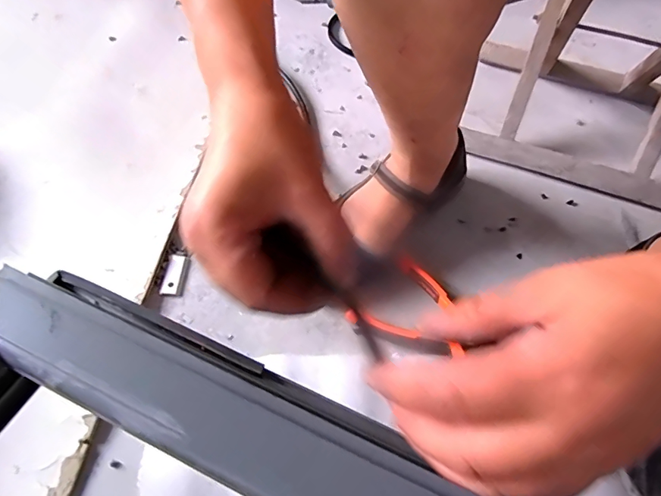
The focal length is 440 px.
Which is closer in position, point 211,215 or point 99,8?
point 211,215

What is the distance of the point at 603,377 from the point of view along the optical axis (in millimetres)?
141

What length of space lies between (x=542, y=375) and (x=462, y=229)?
0.381 metres

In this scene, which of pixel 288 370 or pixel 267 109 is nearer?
pixel 267 109

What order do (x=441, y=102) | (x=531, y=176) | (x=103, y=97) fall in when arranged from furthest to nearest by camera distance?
(x=103, y=97), (x=531, y=176), (x=441, y=102)

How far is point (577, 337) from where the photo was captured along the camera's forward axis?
15.1cm

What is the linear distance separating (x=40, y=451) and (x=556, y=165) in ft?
1.989

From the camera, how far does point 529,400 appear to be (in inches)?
5.99

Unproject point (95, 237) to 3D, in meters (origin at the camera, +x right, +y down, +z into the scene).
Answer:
(-0.255, -0.011, 0.494)

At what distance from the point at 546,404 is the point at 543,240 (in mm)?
393

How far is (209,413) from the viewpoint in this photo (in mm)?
195

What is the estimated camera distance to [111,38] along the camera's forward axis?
2.375ft

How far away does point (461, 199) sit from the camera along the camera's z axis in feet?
1.780

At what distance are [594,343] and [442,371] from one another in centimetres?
5.4

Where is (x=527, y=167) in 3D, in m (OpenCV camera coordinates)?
(0.250, -0.101, 0.547)

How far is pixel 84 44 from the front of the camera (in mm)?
727

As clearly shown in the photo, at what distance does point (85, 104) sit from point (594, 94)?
74.5cm

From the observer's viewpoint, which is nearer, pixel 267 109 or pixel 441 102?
pixel 267 109

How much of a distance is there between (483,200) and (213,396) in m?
0.435

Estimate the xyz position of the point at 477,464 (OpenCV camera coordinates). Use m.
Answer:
(0.056, 0.082, 0.166)

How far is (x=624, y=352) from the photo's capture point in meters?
0.143

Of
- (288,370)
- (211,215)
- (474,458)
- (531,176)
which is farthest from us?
(531,176)

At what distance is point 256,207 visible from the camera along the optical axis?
20.8cm
